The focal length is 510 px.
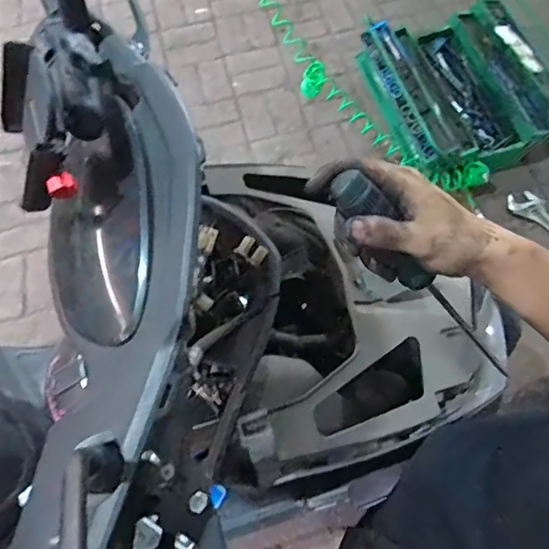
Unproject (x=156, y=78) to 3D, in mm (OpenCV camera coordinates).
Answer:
(-85, -142, 369)

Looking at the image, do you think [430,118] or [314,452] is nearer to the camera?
[314,452]

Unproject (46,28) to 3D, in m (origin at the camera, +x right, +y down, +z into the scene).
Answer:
(-0.197, -0.213, 0.444)

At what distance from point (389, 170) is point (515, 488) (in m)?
0.211

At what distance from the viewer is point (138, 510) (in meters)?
0.316

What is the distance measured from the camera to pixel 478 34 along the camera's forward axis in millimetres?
1585

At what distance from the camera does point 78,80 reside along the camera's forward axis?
35.0 cm

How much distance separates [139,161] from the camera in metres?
0.351

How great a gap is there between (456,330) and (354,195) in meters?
0.355

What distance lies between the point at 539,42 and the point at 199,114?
1143mm

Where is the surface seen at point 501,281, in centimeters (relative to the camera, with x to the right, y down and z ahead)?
(16.3, 0.5, 35.9)

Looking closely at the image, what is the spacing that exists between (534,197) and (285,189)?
3.561 ft

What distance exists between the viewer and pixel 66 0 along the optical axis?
0.391 meters

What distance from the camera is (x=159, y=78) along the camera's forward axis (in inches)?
14.44

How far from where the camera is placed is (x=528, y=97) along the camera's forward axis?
1.450m

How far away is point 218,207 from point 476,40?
4.742ft

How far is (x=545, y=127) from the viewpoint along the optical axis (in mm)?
1410

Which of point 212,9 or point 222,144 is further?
point 212,9

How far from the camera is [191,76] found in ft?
6.092

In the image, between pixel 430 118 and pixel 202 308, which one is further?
pixel 430 118

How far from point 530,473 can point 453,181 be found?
1.282 metres

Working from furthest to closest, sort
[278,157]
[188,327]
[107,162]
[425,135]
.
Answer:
1. [278,157]
2. [425,135]
3. [188,327]
4. [107,162]

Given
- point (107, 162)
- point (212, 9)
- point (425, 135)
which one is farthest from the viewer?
point (212, 9)
